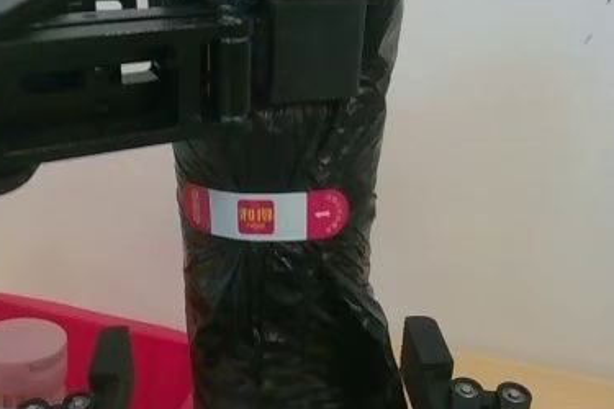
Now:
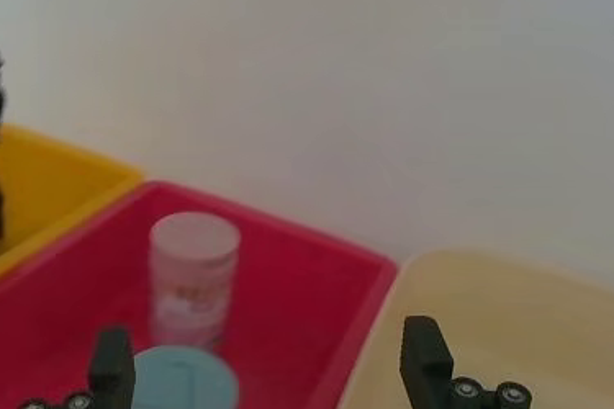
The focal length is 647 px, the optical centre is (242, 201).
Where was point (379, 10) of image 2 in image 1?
hidden
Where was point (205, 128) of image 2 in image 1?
[43, 238]
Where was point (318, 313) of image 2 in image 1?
[158, 407]
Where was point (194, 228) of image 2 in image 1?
[18, 333]
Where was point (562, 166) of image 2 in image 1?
[370, 240]
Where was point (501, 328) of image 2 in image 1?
hidden
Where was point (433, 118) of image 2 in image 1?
hidden
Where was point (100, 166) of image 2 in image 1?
out of view
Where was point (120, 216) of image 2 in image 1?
out of view
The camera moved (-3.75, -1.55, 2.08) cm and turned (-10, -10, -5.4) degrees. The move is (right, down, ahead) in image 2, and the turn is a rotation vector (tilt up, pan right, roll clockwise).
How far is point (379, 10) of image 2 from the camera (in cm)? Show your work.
Match in image 1: hidden, so can't triangulate
Depth ≈ 42.7 cm
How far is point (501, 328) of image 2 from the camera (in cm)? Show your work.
Match in image 1: hidden, so can't triangulate
Depth ≈ 40.8 cm
